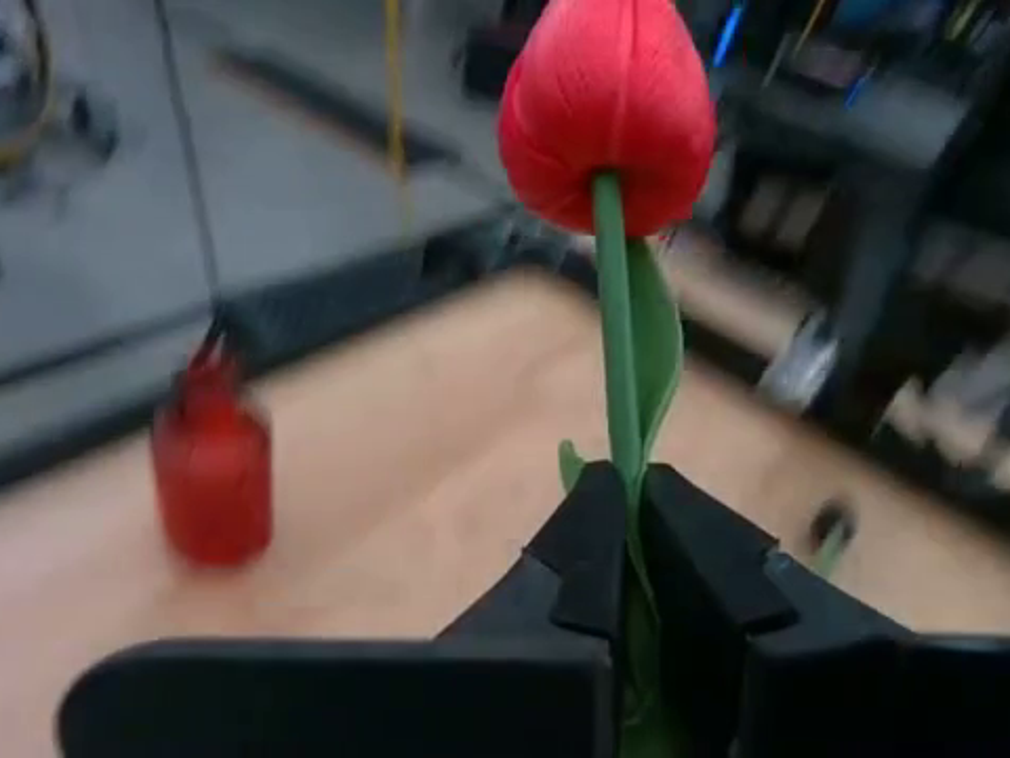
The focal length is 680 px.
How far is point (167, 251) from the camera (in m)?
2.094
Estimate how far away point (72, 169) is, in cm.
232.8
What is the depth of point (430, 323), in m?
0.630
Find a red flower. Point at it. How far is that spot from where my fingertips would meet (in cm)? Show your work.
Where the fingertips would meet: at (626, 505), depth ≈ 11.0 cm
Red flower: at (607, 102), depth ≈ 10.4 cm
Ahead = object depth - fingertip depth = 10.4 - 11.0 = -0.6 cm
Right of the fingertips ≈ -0.3 cm
Down from the fingertips ≈ -6.2 cm
Straight-line distance = sqrt(ahead^2 + right^2 + down^2) = sqrt((-0.6)^2 + (-0.3)^2 + (-6.2)^2) = 6.2 cm
